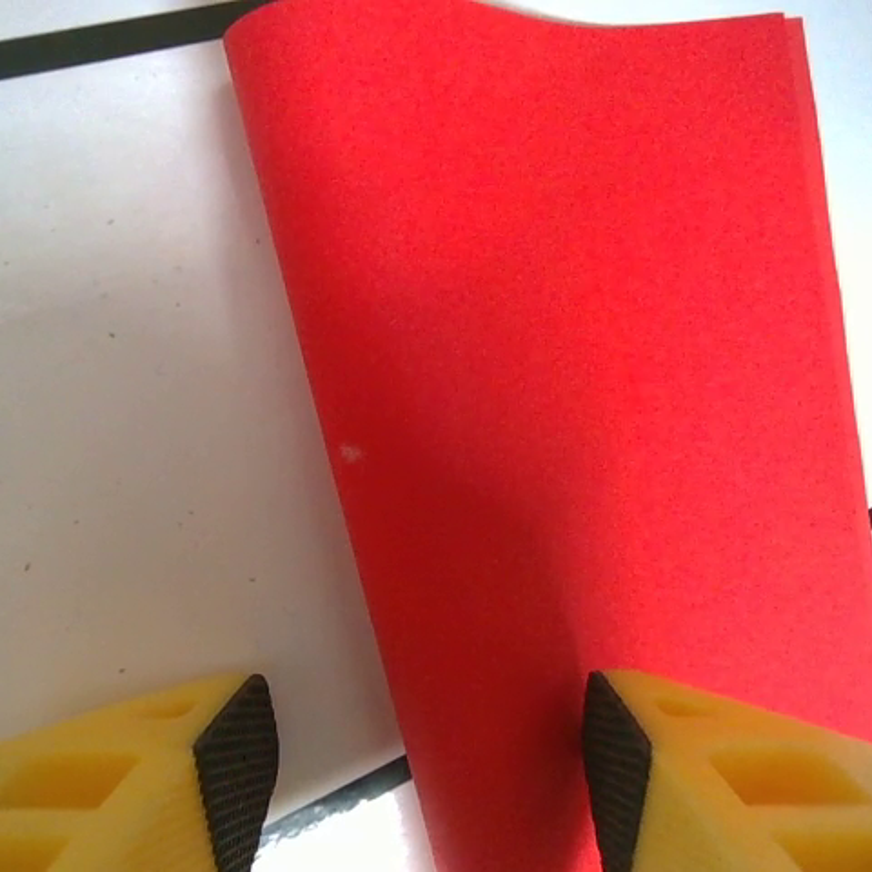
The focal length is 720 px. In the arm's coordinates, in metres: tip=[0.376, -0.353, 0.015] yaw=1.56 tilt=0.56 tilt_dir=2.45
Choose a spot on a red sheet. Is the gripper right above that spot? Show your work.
Red sheet: at (553, 231)
Spot straight below the gripper: (425, 701)
Error right in the image ~ 0.017 m
Error up in the image ~ 0.061 m
Image right, in the arm's axes = (cos(yaw), sin(yaw)) = (cos(1.56), sin(1.56)) = (0.011, 1.000)
Image up, in the arm's axes = (-sin(yaw), cos(yaw)) = (-1.000, 0.011)
Move = error right * image right + error up * image up = 0.017 * (0.011, 1.000) + 0.061 * (-1.000, 0.011) = (-0.061, 0.018) m
Target = tip + move = (0.376, -0.353) + (-0.061, 0.018) = (0.315, -0.335) m
Distance to move = sqrt((-0.061)**2 + 0.018**2) = 0.064 m
Lined up (within 0.02 m)? 0.064 >= 0.02, so no
